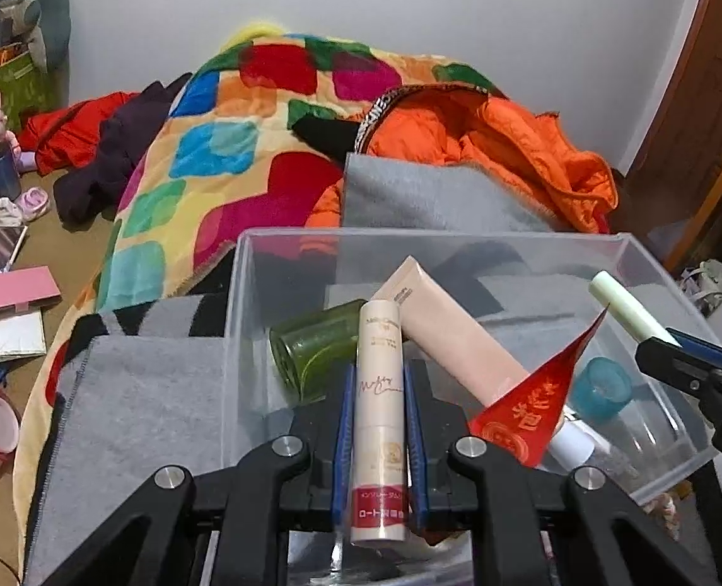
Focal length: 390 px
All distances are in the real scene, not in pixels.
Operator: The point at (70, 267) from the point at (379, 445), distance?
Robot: approx. 27.3 inches
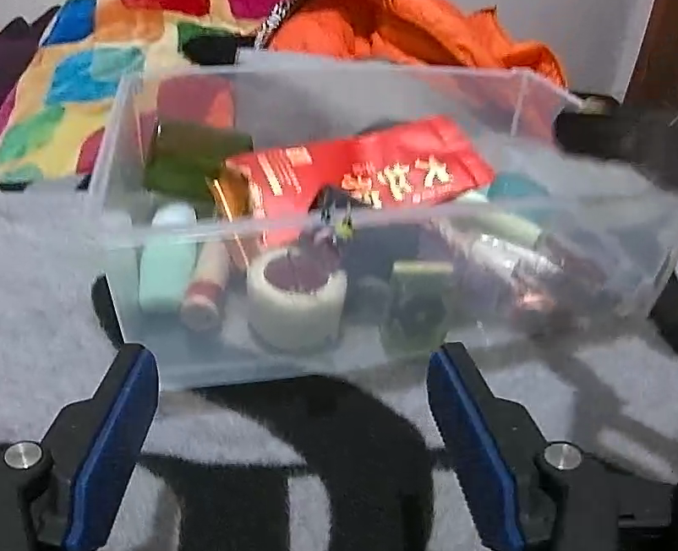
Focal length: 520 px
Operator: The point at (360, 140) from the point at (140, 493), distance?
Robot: approx. 7.5 inches
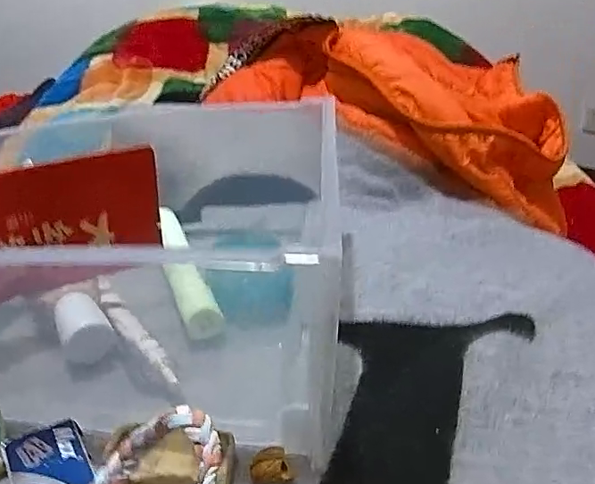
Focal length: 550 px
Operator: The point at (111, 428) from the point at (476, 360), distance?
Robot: approx. 5.5 inches
